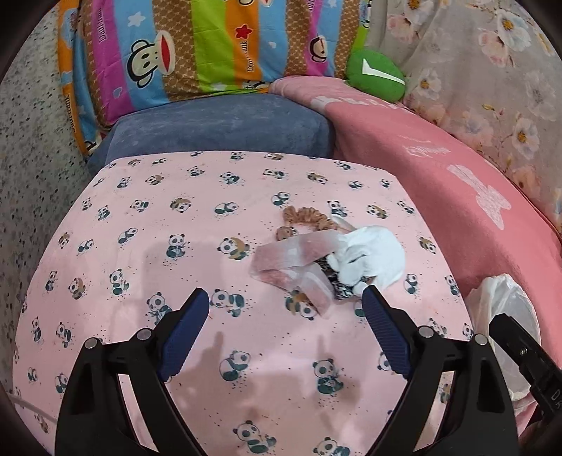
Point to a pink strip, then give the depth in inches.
column 291, row 254, 9.0 inches

